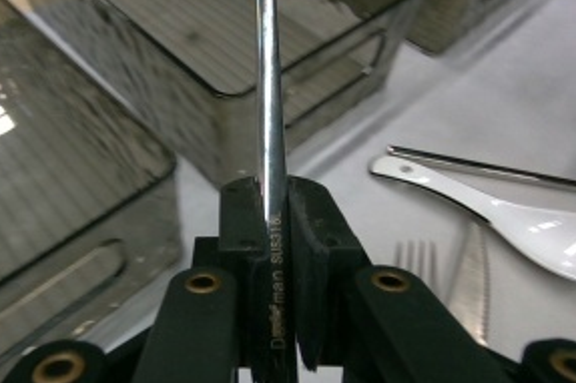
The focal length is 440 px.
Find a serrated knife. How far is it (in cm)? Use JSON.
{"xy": [470, 291], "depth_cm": 21.2}
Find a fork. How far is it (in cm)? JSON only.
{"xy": [414, 251], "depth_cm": 22.8}
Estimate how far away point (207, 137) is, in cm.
21.9
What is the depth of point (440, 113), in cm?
28.8
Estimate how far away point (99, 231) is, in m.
0.153
